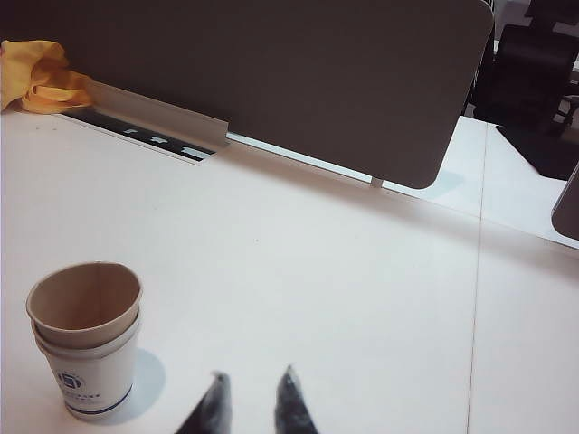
Operator: If the image were displayed upside down on a monitor, which of the white cup at pixel 93,377 or the brown cup at pixel 81,306 would a viewer see further down the screen?
Robot: the brown cup
Operator: Where would you grab the white cup at pixel 93,377, its left or right side, to pull it out toward the nearest side edge of the image?
Robot: left
Operator: Which side should I shove the brown cup at pixel 81,306 from, left or right, so it slides out of the frame across the closer side edge?
Robot: right
Operator: In the camera image, does the brown cup at pixel 81,306 fail to be on the gripper's right?
Robot: yes
Operator: Would nudging the camera rightward bring the white cup at pixel 93,377 closer to the middle of the view?
Robot: no
